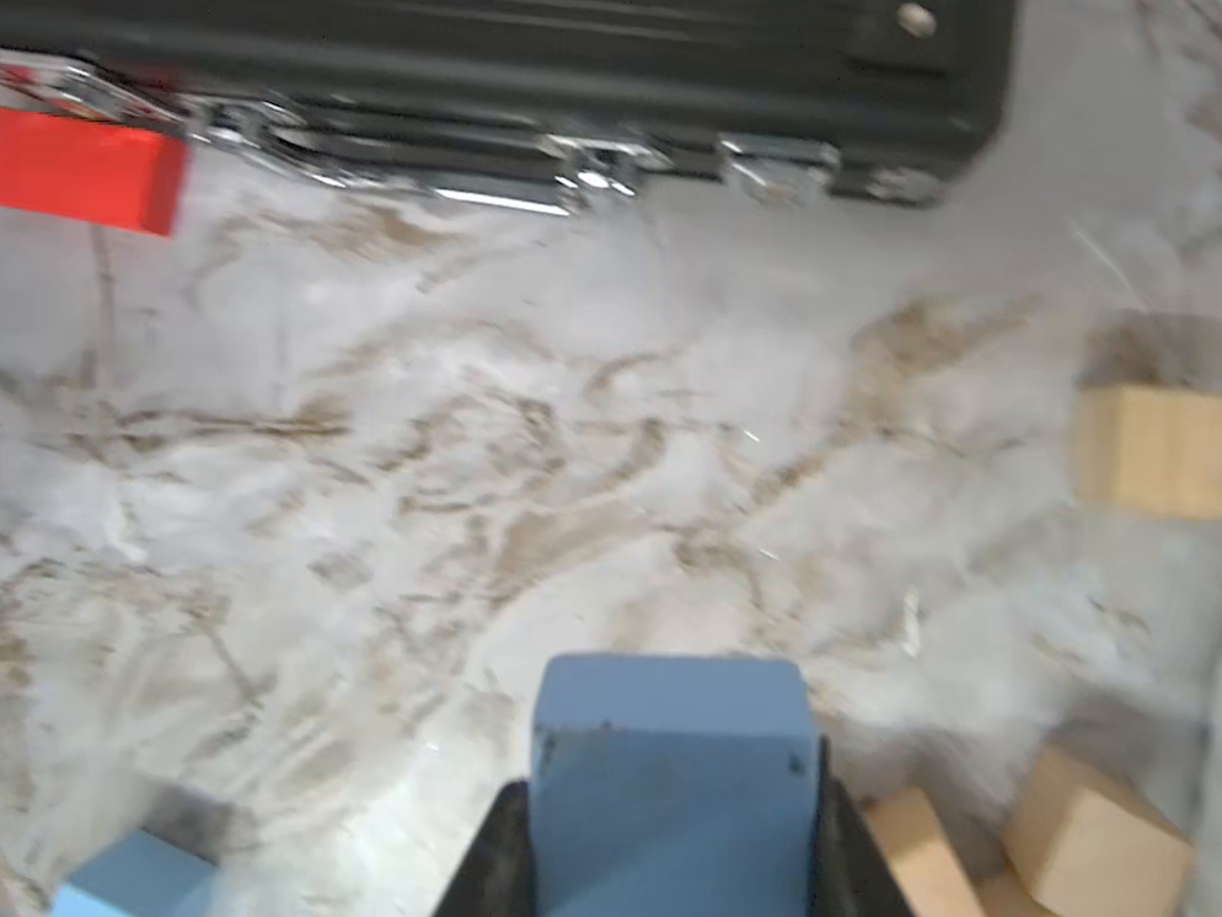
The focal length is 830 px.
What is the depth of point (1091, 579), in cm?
23.5
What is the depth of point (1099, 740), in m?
0.231
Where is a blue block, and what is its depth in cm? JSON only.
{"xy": [128, 913], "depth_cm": 22.7}
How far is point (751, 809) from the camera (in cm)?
8.0
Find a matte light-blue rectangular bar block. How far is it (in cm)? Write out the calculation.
Location: (678, 749)
Opposite edges: (535, 874), (809, 879)
Size in the image = √((809 - 535)² + (879 - 874)²) = 274 px
True size ≈ 2.7 cm
Depth = focal length · true size / size in the image = 830 · 2.7 / 274 = 8.2 cm
